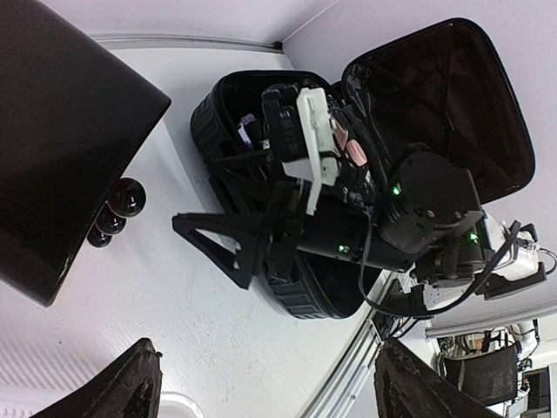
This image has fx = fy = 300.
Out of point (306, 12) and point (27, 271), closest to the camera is point (27, 271).
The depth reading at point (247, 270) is 0.213 m.
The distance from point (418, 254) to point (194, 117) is 0.355 m.
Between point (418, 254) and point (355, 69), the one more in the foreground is point (418, 254).
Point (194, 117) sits 0.423 m from the camera.
